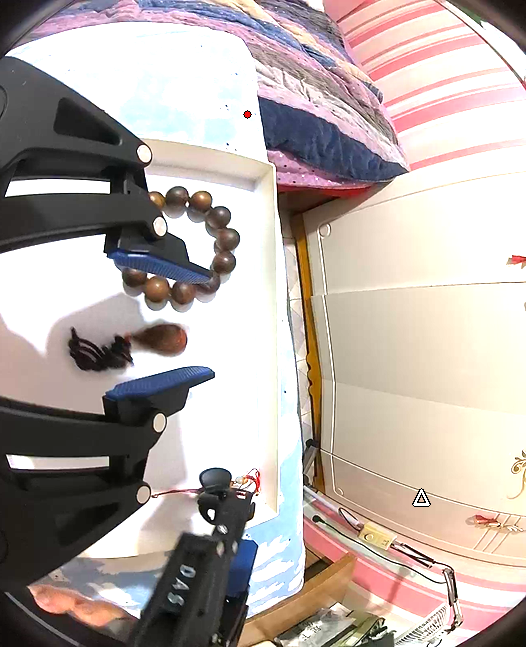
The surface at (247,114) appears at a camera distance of 0.199 m.
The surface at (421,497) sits 0.703 m from the camera.
